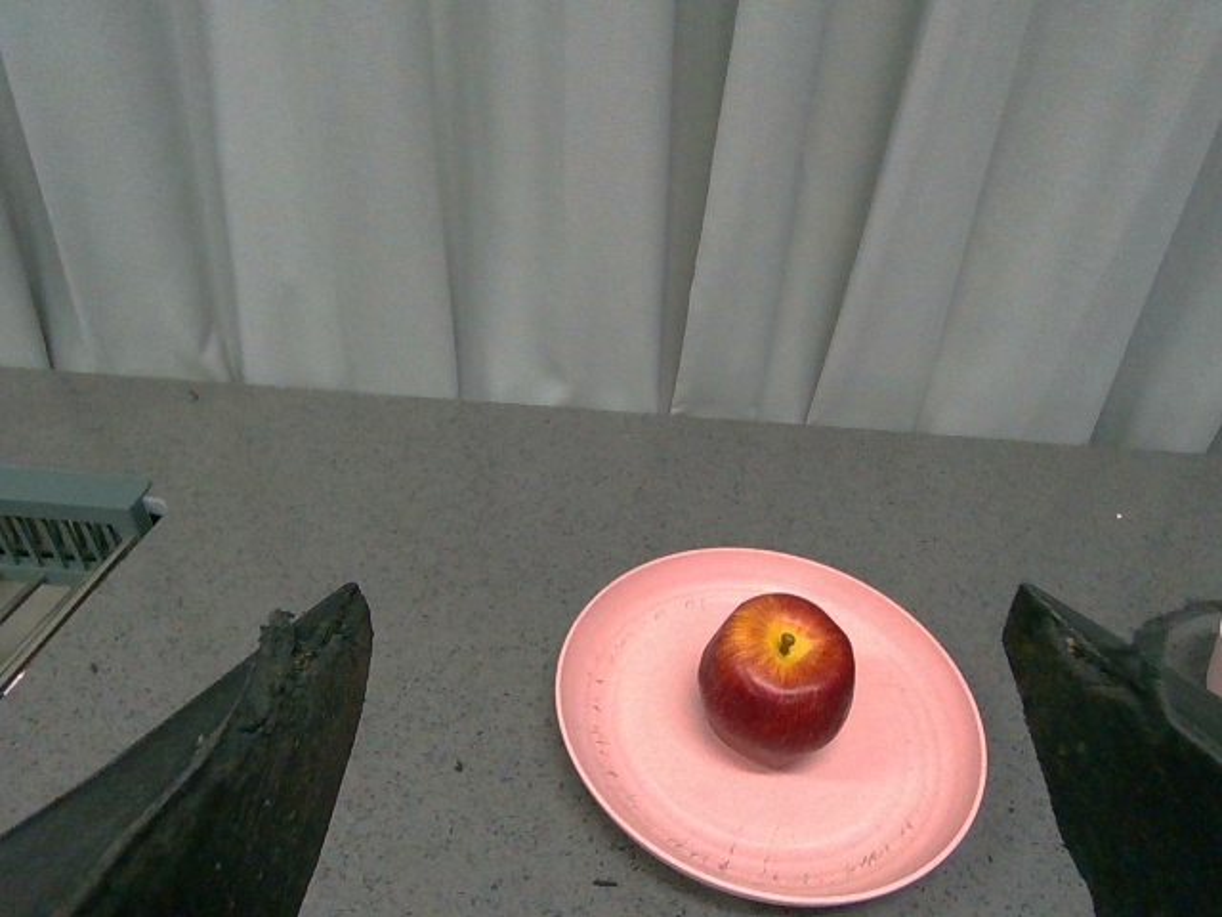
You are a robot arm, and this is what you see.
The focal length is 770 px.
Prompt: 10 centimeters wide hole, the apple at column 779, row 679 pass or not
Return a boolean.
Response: True

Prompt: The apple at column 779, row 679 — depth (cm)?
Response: 36.7

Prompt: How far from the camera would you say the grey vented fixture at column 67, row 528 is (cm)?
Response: 58.4

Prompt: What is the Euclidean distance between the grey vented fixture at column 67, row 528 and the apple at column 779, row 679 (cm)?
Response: 54.9

